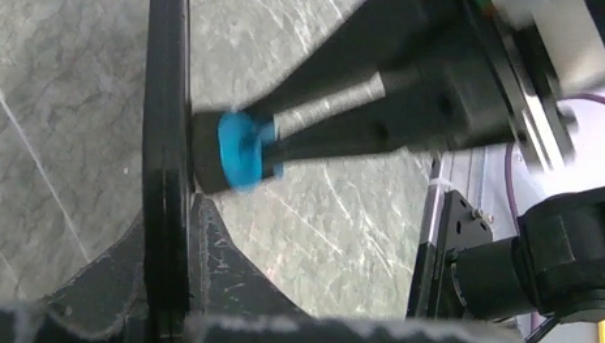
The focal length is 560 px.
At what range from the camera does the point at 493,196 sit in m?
0.67

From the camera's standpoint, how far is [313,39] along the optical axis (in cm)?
52.9

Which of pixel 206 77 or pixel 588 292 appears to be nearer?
pixel 206 77

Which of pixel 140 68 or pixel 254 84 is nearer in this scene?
pixel 140 68

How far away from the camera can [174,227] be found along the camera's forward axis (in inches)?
3.28

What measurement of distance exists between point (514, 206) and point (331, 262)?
13.60 inches

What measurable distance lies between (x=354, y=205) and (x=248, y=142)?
26.6cm

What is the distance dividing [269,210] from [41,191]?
0.17 m

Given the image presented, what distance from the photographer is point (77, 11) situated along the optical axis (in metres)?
0.34

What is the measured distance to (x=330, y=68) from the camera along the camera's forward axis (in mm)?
202

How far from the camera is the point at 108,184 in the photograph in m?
0.31

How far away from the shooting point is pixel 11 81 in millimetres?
285

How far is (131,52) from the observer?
35.8 centimetres

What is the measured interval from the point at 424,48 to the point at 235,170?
81 millimetres

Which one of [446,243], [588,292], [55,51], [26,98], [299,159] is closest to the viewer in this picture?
[299,159]

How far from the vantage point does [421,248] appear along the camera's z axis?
0.53 m

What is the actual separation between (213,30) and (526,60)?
0.30 metres

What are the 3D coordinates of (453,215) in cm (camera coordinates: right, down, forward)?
(14.1, 4.1, 57.0)

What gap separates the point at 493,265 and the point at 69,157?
0.35 meters

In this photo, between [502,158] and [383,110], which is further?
[502,158]

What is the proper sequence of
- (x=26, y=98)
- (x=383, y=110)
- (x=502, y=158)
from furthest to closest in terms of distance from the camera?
1. (x=502, y=158)
2. (x=26, y=98)
3. (x=383, y=110)

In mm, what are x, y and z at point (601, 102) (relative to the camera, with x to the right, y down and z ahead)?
(342, -81, 708)

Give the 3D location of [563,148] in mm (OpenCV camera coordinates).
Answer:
(73, -7, 173)
